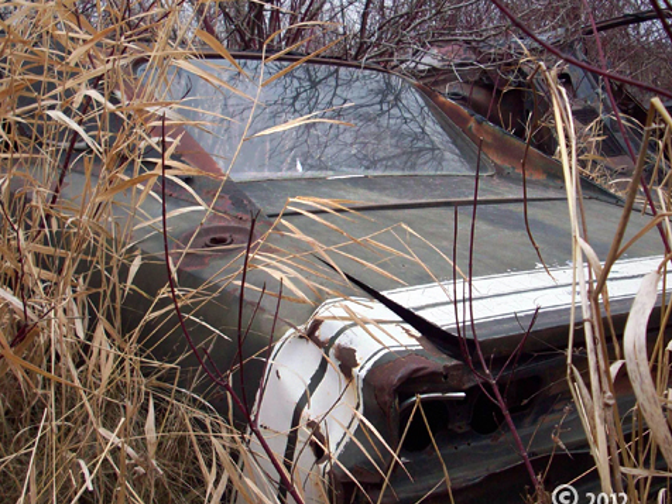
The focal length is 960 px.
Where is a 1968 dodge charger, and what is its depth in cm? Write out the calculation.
Location: (364, 288)
Edge pixels: (139, 76), (590, 458)
Apparent size = sqrt((590 - 139)**2 + (458 - 76)**2) = 591 px
Actual size ~ 176.6 cm
Distance from the camera = focal length * actual size / apparent size = 960 * 176.6 / 591 = 286.9 cm
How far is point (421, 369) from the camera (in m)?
2.446
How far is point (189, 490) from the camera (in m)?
2.914
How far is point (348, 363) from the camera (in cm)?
252.3
